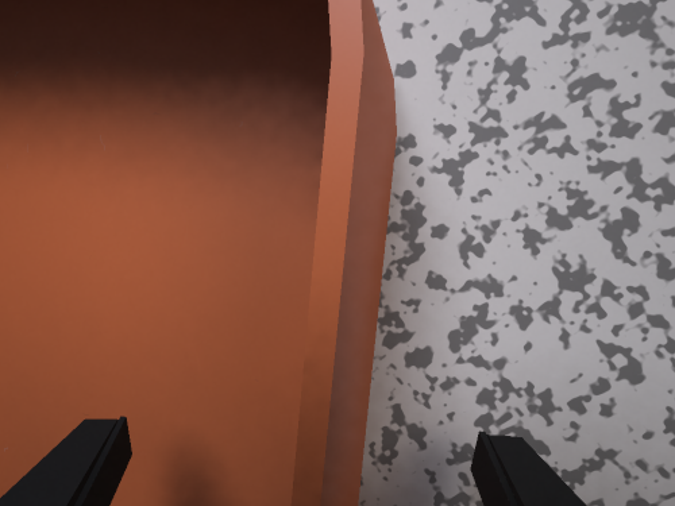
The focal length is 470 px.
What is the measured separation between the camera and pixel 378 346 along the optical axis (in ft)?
0.287

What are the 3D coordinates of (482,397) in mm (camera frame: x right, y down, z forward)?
(25, 25, 85)

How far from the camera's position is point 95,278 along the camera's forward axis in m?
0.094

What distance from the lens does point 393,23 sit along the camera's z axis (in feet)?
0.270

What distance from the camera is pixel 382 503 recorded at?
9.0cm

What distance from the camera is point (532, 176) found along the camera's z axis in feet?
0.263

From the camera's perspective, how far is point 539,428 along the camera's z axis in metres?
0.083

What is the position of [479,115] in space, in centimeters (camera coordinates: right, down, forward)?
(2.4, -2.3, 8.1)

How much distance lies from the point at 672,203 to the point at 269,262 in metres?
0.066

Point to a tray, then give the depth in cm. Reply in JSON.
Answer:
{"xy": [93, 227], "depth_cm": 9.4}

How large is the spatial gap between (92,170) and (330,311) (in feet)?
0.241

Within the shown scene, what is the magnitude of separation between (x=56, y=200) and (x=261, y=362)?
0.056m

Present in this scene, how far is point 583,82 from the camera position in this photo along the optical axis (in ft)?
0.255

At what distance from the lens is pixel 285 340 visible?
0.087 meters

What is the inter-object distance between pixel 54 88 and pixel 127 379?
64 mm
